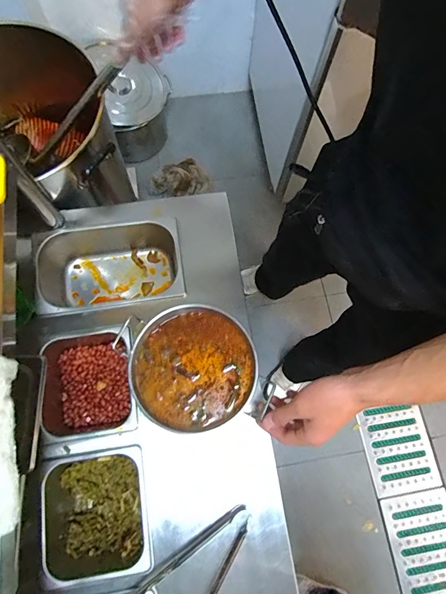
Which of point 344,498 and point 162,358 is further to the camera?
point 344,498

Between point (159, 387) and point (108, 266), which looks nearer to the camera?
point (159, 387)

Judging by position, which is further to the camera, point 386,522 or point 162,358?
point 386,522

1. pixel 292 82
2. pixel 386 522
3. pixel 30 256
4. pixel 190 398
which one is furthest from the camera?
pixel 292 82

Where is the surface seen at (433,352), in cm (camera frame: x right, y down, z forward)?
(21.8, 5.8, 37.0)

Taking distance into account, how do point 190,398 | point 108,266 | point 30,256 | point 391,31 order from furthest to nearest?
point 108,266, point 30,256, point 190,398, point 391,31

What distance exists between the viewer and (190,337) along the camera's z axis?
0.556 meters

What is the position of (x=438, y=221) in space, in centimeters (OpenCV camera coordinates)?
(24.0, -8.3, 39.7)

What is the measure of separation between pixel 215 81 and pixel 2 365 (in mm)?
1576

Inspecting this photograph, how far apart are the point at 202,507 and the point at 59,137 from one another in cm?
71.2

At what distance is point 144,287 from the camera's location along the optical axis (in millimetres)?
718

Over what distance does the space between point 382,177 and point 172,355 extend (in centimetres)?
37.4

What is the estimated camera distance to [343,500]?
1245 millimetres

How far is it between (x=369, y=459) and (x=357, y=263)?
108.3 centimetres

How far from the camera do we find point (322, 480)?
1252 millimetres

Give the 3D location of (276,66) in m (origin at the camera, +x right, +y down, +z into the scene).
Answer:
(0.213, -0.925, 1.432)

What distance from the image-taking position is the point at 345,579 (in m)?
1.159

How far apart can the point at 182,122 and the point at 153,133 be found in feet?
0.459

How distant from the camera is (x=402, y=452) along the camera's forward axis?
50.62 inches

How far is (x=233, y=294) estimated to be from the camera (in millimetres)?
1205

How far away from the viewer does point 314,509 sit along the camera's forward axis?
4.035 feet

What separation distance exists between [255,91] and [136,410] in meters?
1.386

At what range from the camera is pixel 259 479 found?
0.553 meters
